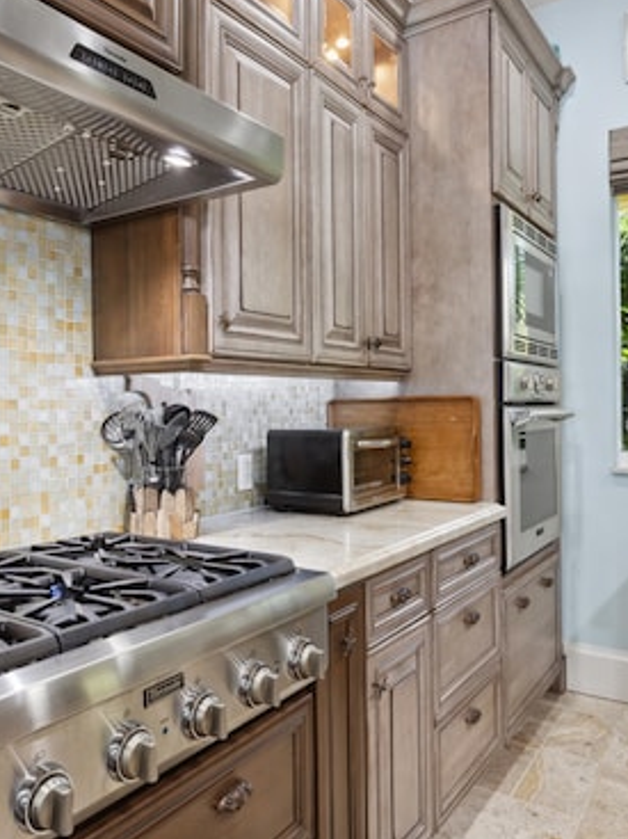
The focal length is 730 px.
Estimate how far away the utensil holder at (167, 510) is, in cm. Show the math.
Edge pixels: (125, 513), (200, 513)
True size: about 19.5 cm
Size in the image = 200 - 125 = 75 px
Distance from the camera = focal length * true size / size in the image = 730 * 19.5 / 75 = 189.8 cm
